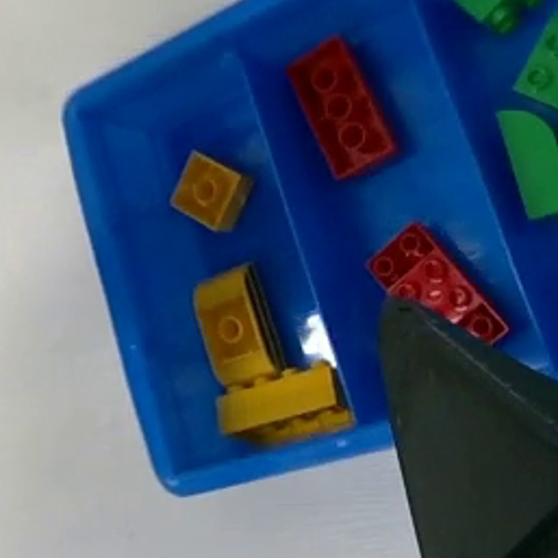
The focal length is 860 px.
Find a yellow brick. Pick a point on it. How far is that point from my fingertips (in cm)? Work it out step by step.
Where the fingertips would meet: pixel (131, 318), depth: about 14.9 cm
Yellow brick: pixel (211, 194), depth: about 44.7 cm
Forward = object depth - fingertip depth = 44.7 - 14.9 = 29.8 cm
Right of the fingertips: about 3.0 cm
Down from the fingertips: about -2.7 cm
Straight-line distance = sqrt(forward^2 + right^2 + down^2) = sqrt(29.8^2 + 3.0^2 + (-2.7)^2) = 30.1 cm
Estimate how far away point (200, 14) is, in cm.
48.7
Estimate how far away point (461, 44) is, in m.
0.392
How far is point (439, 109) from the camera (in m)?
0.404
